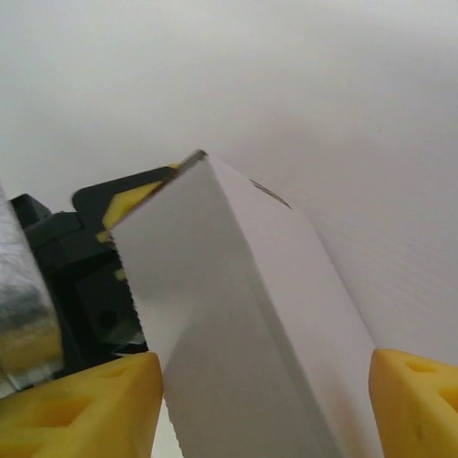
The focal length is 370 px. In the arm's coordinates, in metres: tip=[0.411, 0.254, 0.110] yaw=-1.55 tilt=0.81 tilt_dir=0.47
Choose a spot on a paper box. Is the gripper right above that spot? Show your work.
Paper box: at (230, 315)
Where the gripper would land: (274, 367)
Offset right in the image ≈ -0.012 m
Offset up in the image ≈ 0.014 m
Image right, in the arm's axes = (cos(yaw), sin(yaw)) = (cos(-1.55), sin(-1.55)) = (0.021, -1.000)
Image up, in the arm's axes = (-sin(yaw), cos(yaw)) = (1.000, 0.021)
Move = offset right · image right + offset up · image up = -0.012 · (0.021, -1.000) + 0.014 · (1.000, 0.021) = (0.014, 0.012) m
Target = tip + move = (0.411, 0.254) + (0.014, 0.012) = (0.425, 0.266) m
Distance to move = √(0.014² + 0.012²) = 0.018 m
Lined up (within 0.02 m)? 0.018 < 0.02, so yes
